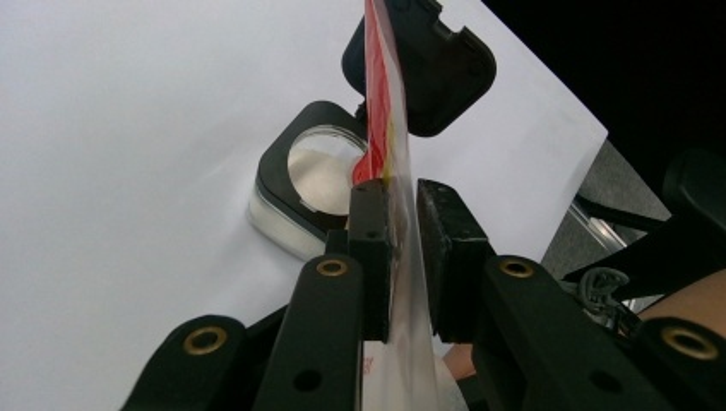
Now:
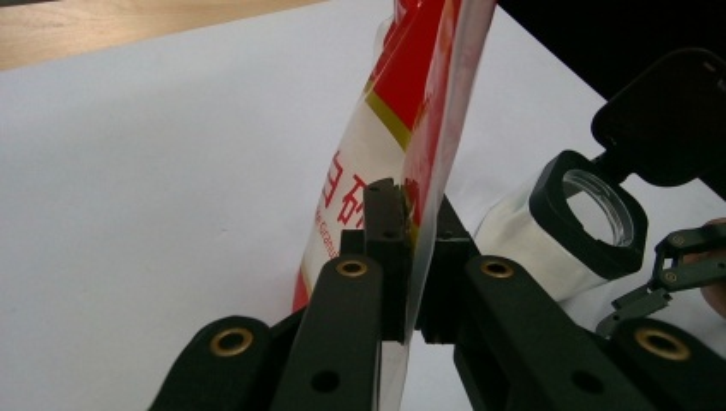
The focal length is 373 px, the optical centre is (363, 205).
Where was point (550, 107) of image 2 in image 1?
hidden
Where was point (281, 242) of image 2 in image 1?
[1, 233]
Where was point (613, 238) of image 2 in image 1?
hidden
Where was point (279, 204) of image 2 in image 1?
[0, 190]
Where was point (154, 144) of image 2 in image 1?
out of view
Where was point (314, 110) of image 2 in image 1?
[57, 62]
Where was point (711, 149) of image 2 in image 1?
[443, 101]
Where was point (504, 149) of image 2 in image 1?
[322, 81]
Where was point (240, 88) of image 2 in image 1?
out of view
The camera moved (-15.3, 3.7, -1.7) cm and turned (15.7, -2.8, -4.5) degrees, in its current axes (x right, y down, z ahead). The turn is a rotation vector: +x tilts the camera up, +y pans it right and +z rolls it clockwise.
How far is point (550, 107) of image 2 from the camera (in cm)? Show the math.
Same point in image 1: hidden, so can't triangulate
Depth by eye: about 43.6 cm
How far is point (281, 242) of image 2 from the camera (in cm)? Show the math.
Same point in image 1: (1, 233)
Lens distortion: small
Without the rotation = (1, 233) rotated by (-15.7, 2.8, 4.5) degrees = (14, 308)
Disparity in x = 14 - 281 = -267 px
Pixels from centre = 14 - 363 = -349 px
Depth = (focal length * move right - pixels from centre * move ahead) / disparity = (373 * (-15.3) - (-349) * (-1.7)) / (-267) = (-5706.9 - 593.3) / (-267) = -6300.2 / (-267) = 23.6 cm
